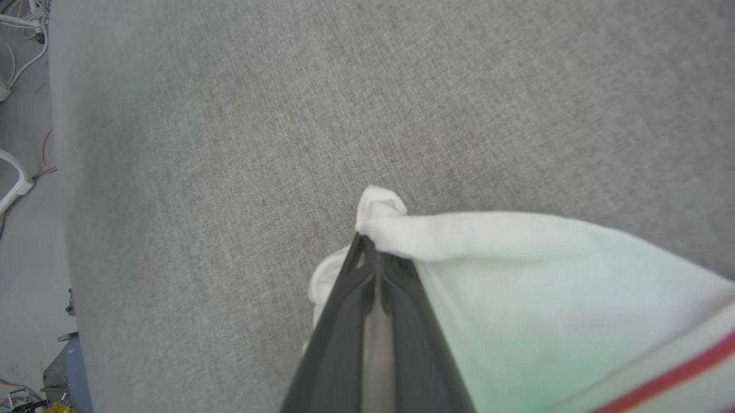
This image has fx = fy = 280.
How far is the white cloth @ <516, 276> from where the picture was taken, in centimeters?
8 cm

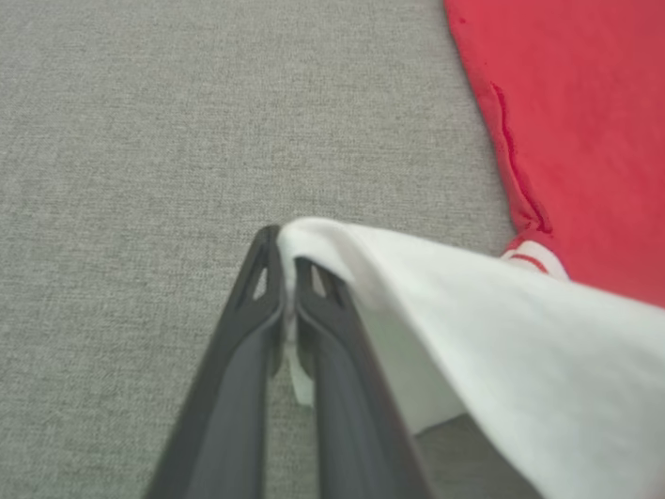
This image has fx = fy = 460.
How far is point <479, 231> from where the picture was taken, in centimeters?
17 cm

